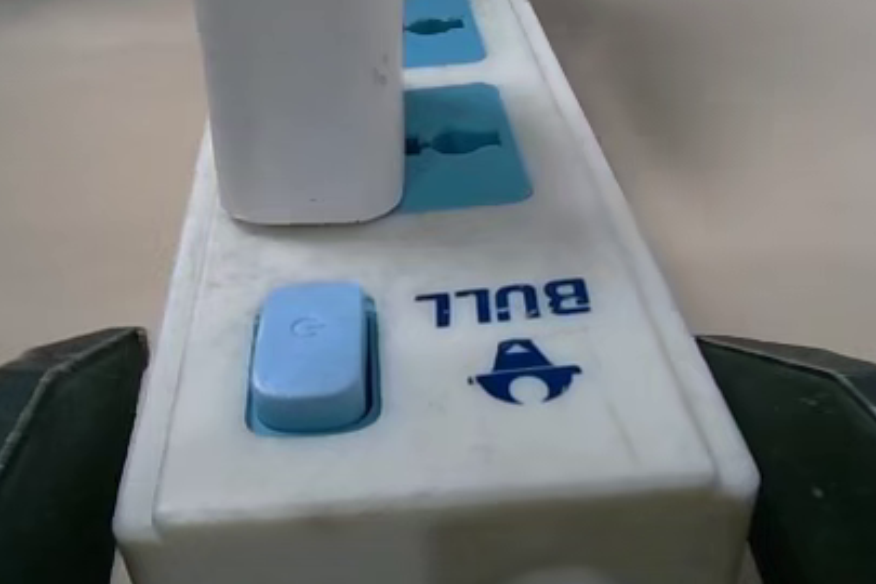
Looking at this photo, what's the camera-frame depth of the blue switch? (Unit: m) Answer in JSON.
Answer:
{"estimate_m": 0.079}
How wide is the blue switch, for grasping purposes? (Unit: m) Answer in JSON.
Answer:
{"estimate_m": 0.011}
